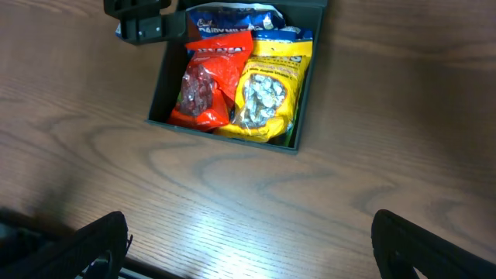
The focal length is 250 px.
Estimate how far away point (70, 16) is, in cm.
47.1
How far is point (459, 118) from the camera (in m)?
0.33
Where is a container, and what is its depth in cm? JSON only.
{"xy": [302, 12], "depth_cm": 31.8}
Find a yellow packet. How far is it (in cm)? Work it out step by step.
Location: (273, 76)
Endpoints: (248, 139), (290, 42)
Apparent span = sqrt((290 - 248)**2 + (139 - 42)**2) = 106 px
Physical span ~ 14.2 cm
Depth = focal length * physical span / apparent span = 250 * 14.2 / 106 = 33.5 cm
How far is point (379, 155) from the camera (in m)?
0.34
